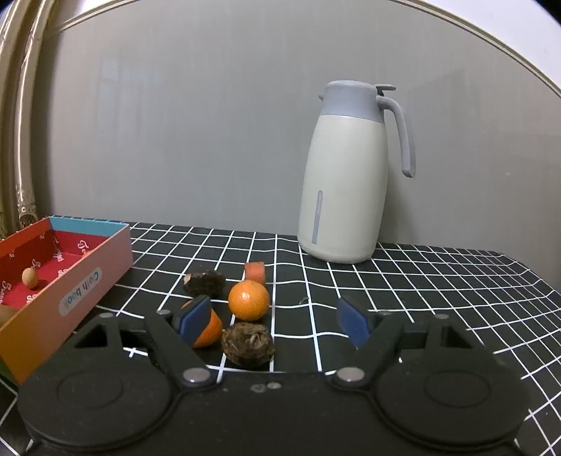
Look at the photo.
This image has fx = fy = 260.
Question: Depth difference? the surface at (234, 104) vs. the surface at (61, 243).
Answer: 13.0 cm

